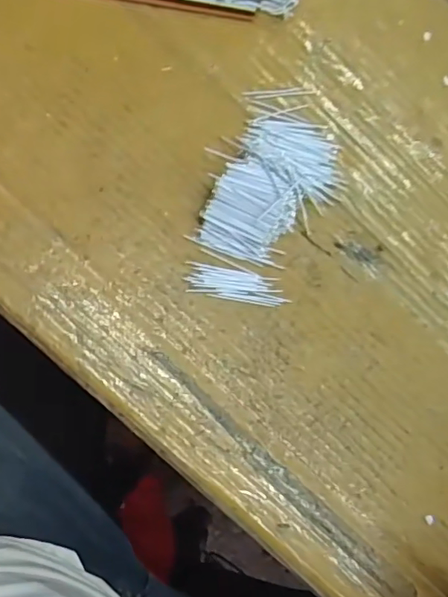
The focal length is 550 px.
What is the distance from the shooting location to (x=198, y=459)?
290 millimetres

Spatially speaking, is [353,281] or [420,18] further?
[420,18]

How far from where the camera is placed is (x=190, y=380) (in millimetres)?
301

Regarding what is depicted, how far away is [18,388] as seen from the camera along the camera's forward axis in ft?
1.901

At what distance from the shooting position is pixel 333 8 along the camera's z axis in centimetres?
39.0

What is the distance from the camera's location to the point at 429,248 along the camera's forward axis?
36.4cm

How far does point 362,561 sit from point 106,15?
0.342 meters

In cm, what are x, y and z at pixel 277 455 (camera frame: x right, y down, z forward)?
(3.0, 9.1, 30.3)

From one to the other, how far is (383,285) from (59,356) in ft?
0.640

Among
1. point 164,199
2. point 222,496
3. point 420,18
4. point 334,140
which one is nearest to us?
point 222,496

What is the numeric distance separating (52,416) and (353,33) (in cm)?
43.7

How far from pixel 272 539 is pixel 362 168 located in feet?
0.741

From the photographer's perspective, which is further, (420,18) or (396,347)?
(420,18)

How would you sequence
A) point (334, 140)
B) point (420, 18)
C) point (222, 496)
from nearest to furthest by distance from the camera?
point (222, 496), point (334, 140), point (420, 18)

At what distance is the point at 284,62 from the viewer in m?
0.373

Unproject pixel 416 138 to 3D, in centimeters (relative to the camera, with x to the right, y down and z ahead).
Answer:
(11.4, -9.0, 38.4)

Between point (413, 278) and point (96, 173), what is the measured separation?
19.7 cm

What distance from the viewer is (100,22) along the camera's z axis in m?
0.343

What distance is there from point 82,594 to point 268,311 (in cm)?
23.9

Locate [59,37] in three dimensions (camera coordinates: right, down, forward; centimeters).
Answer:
(-9.4, -13.9, 33.4)

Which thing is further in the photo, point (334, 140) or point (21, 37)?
point (334, 140)

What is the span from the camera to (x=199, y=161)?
1.103 feet

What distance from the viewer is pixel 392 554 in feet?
1.007
